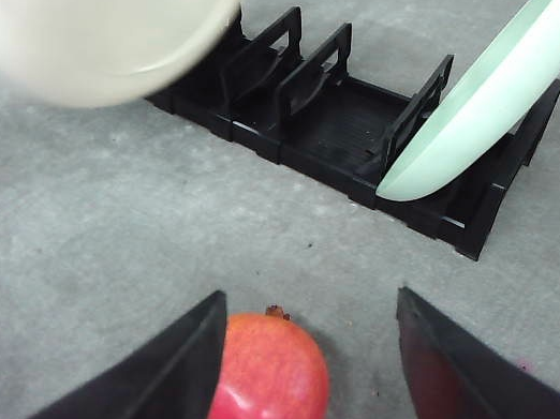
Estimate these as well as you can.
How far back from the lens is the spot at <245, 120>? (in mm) It's about 421 mm away.
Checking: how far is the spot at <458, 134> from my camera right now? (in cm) 23.0 cm, roughly.
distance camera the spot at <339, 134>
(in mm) 414 mm.
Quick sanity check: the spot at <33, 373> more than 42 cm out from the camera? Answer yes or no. no
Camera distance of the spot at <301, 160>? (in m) Roughly 0.389 m.
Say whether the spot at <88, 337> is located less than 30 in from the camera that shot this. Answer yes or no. yes
